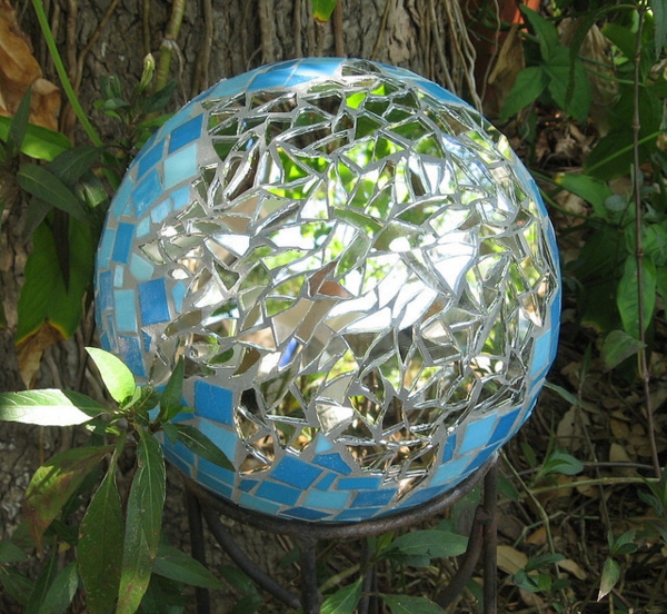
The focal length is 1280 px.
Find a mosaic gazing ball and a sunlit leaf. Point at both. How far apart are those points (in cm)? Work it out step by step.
Mosaic gazing ball: at (332, 286), depth ≈ 60.5 cm
Sunlit leaf: at (58, 485), depth ≈ 64.5 cm
Offset across the image ≈ 17.0 cm
Depth offset = 64.5 − 60.5 = 4.0 cm
Total distance = √(offset across the image² + depth offset²) = √(17.0² + 4.0²) = 17.5 cm
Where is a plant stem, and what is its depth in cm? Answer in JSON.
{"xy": [639, 253], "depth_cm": 99.4}
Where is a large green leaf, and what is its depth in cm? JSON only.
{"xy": [101, 545], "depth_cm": 64.2}
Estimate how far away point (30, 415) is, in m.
0.626
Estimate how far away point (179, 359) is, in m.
0.631
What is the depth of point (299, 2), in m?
0.903
